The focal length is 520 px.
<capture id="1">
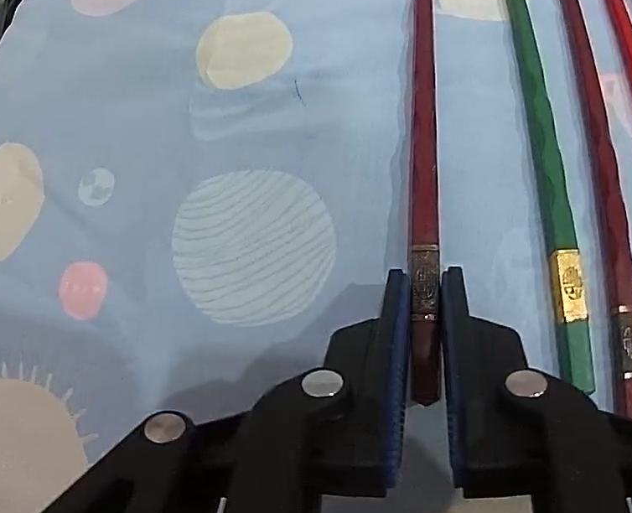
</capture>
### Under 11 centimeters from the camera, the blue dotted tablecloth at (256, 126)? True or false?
false

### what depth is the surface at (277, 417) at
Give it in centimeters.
7.3 centimeters

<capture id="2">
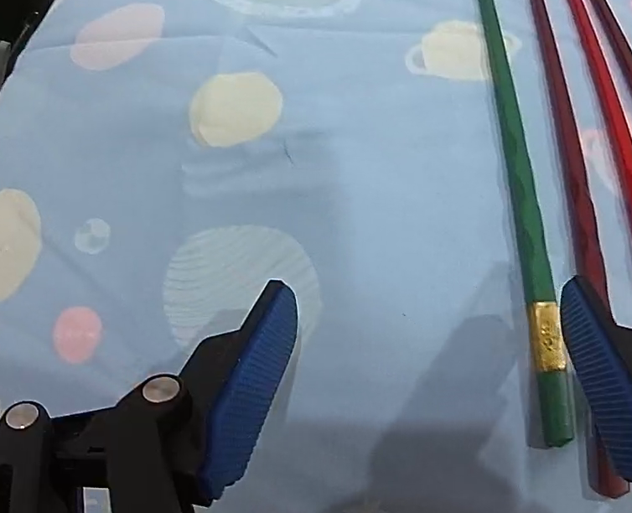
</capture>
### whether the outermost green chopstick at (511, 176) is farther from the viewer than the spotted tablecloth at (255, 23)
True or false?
false

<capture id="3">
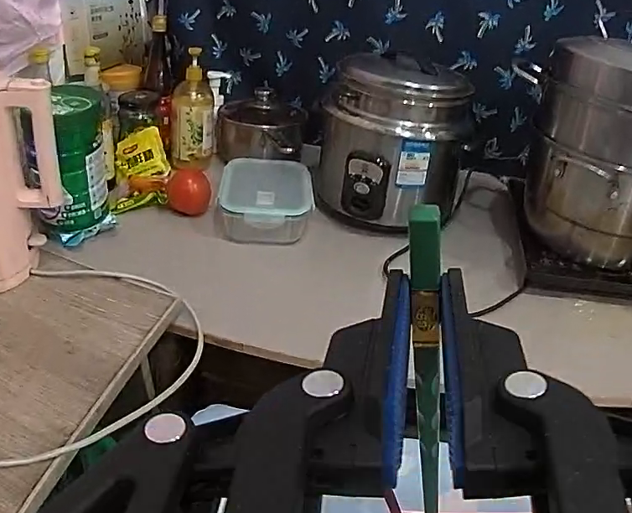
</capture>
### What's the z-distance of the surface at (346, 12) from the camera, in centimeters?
95.0 centimeters

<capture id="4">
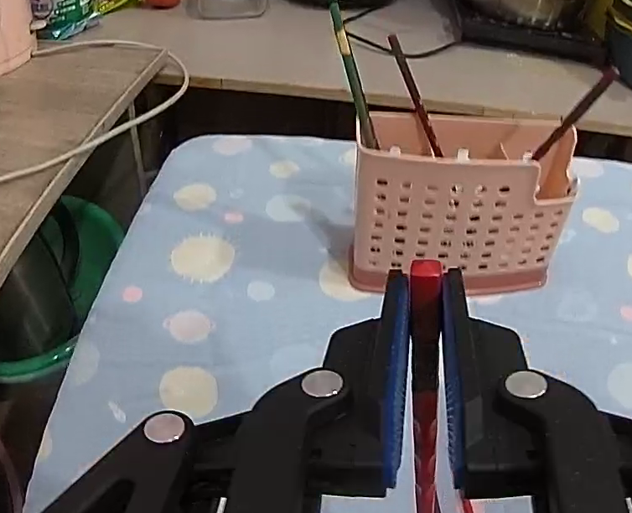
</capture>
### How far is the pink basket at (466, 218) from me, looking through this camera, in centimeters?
39.4 centimeters

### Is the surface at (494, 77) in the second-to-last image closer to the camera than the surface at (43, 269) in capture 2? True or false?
false

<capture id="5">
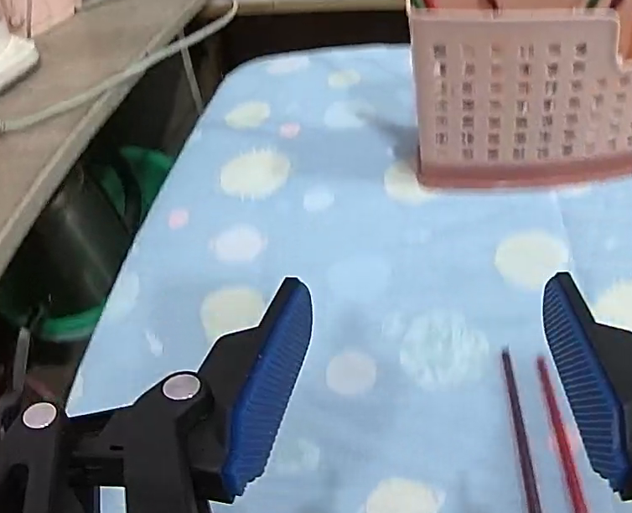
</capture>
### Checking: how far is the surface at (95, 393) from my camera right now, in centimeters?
32.0 centimeters

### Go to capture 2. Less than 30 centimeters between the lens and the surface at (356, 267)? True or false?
true

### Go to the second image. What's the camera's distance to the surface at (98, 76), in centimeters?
20.1 centimeters

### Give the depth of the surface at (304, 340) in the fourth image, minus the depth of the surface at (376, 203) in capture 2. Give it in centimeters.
26.4 centimeters

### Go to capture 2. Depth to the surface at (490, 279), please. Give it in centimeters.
14.2 centimeters

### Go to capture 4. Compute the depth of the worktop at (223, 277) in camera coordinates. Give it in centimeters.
47.0 centimeters

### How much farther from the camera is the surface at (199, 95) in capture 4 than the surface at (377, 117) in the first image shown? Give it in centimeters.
59.2 centimeters

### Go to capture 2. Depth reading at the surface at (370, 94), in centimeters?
17.5 centimeters

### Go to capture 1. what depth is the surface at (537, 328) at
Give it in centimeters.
12.6 centimeters

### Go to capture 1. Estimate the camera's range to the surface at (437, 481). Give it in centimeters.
12.0 centimeters

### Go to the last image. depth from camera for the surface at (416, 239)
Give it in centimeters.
36.1 centimeters

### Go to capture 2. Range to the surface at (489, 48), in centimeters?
17.5 centimeters

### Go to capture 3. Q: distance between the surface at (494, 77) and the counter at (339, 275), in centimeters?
53.6 centimeters

